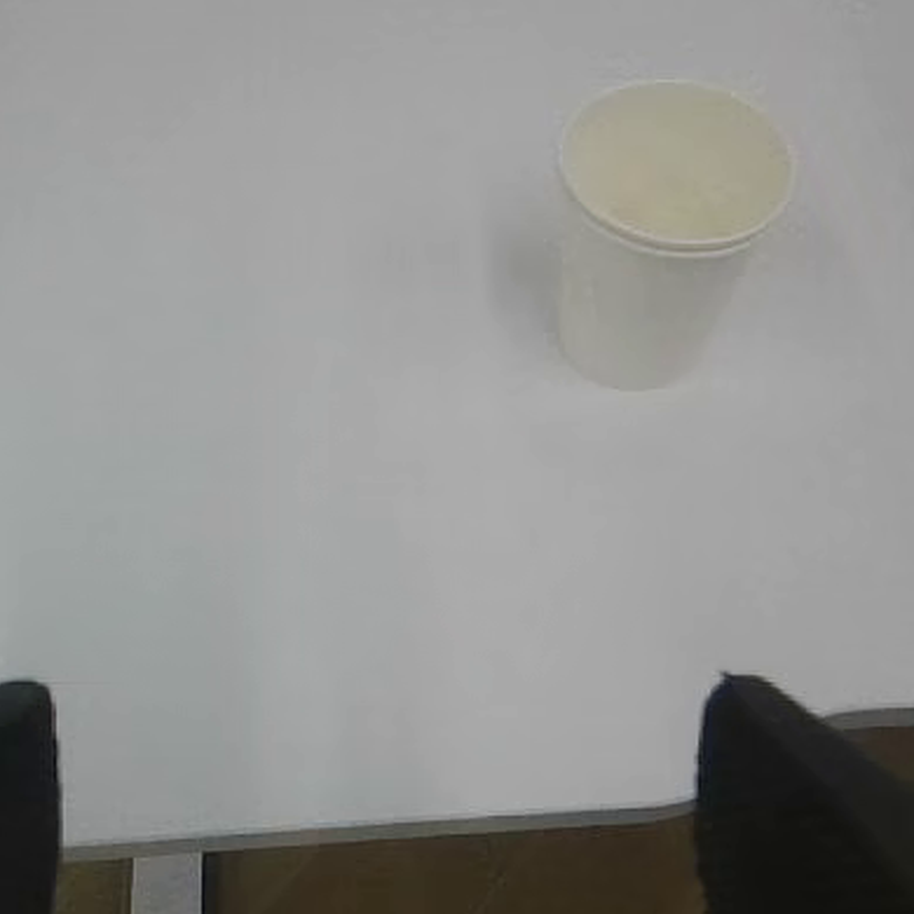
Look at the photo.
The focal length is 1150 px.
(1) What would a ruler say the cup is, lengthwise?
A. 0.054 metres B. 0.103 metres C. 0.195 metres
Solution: B
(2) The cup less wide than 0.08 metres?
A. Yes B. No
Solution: A
